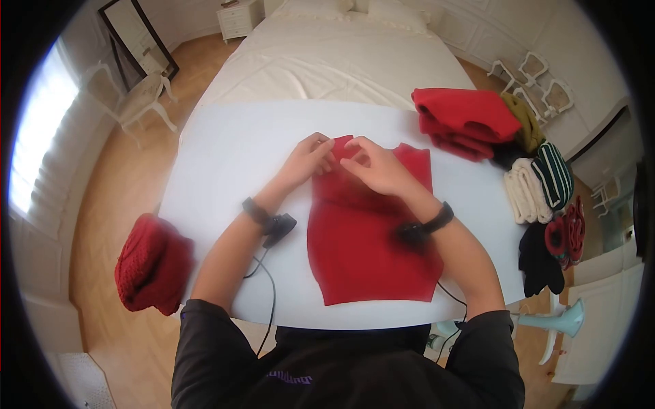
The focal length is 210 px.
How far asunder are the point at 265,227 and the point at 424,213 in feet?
0.901

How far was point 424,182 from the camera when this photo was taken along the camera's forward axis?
44.7 cm

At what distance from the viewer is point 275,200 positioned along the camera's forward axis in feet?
1.174

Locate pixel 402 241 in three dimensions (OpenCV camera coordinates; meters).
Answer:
(0.134, 0.058, 0.366)

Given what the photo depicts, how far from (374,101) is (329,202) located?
848 mm

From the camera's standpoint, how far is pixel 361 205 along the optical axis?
1.373ft

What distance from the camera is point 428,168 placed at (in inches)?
17.72

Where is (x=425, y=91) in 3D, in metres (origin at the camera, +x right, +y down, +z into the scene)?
(0.258, -0.317, 0.454)

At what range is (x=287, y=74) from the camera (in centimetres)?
101.3

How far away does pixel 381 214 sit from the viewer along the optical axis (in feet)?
1.353

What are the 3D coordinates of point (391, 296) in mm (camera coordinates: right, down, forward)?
(123, 172, 377)

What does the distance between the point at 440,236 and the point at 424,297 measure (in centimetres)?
14.4

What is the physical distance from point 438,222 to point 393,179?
0.106 m

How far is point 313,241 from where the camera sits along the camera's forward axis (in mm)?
408

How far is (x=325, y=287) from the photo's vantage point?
15.11 inches

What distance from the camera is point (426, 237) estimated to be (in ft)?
1.106
